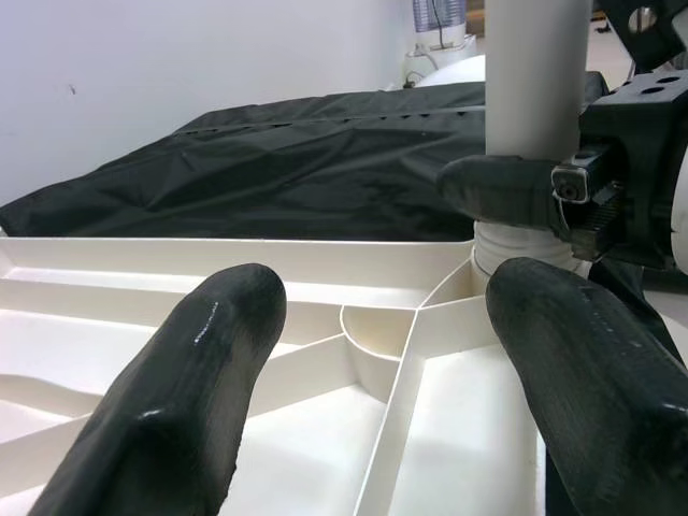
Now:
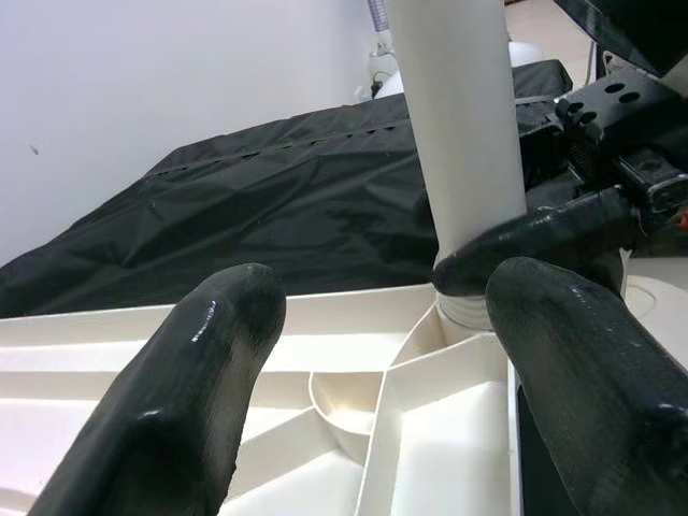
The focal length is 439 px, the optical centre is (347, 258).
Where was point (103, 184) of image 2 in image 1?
[133, 134]
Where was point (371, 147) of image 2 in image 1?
[405, 130]
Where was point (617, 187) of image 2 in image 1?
moved
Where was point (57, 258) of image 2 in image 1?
[83, 193]
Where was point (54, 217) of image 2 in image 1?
[81, 158]
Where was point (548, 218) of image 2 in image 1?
moved
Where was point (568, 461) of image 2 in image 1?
on the gripper
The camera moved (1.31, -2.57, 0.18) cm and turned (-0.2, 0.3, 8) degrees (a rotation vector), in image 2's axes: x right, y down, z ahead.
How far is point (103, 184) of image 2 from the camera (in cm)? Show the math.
Same point in image 1: (133, 134)
Lens distortion: small
Corrected for the turn = (133, 134) rotated by (0.2, -0.3, -8) degrees = (115, 163)
Parallax in y = 163 - 184 = -21 px
Pixels from centre = 163 - 258 = -95 px
Depth = (focal length · move down - pixels from centre · move ahead) / parallax = (439 · (-2.57) - (-95) · 0.18) / (-21) = (-1128.23 - (-17.1)) / (-21) = -1111.13 / (-21) = 52.9 cm
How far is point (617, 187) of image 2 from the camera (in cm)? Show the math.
Same point in image 1: it moved, so can't triangulate
Depth by eye ≈ 14.9 cm
